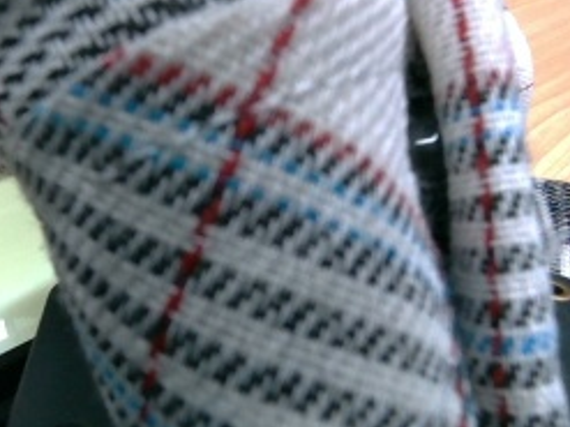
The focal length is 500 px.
1. What's the distance to pixel <552, 130> from the camera position? Answer in mm.
384 millimeters.
2. Is pixel <561, 86> out past 200 millimeters from the camera? Reply YES or NO.
YES.
3. I'd like to know how much farther pixel <548, 21> is than pixel <1, 206> from where the camera is. Answer in mm.
190 millimeters.
4. what is distance of pixel <26, 331> to the camera
Answer in mm.
234 millimeters.
